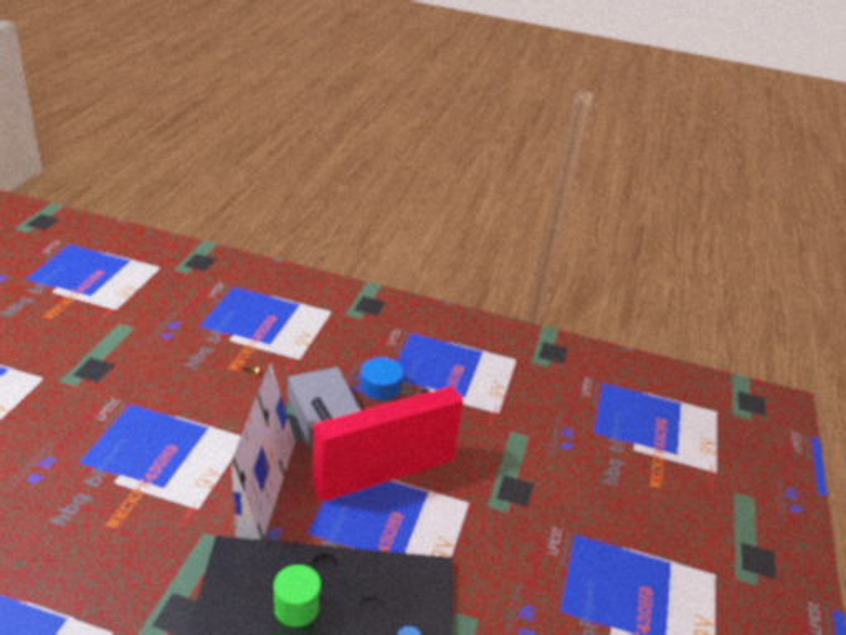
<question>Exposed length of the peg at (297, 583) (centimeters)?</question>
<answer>~3 centimeters</answer>
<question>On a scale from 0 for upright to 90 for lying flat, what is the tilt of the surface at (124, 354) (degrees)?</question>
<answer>~90 degrees</answer>
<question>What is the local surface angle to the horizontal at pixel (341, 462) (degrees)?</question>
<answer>~90 degrees</answer>
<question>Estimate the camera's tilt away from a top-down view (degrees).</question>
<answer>~54 degrees</answer>
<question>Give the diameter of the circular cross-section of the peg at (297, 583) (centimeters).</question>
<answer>~4 centimeters</answer>
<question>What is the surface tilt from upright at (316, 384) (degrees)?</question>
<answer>~90 degrees</answer>
